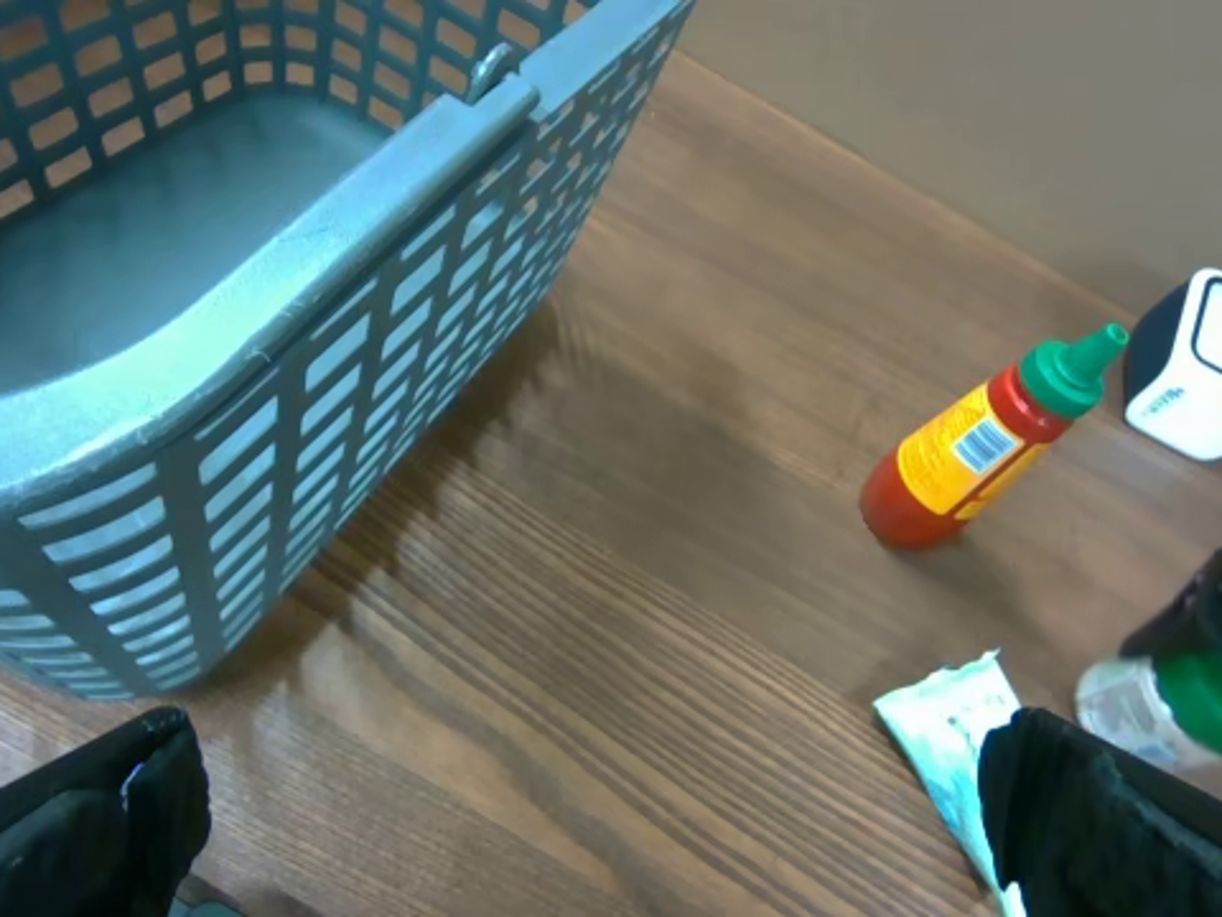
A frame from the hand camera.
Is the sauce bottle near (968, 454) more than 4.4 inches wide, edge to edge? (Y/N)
N

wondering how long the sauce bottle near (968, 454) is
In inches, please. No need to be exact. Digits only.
7

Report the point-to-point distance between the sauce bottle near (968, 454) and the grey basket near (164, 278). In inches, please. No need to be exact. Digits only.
17

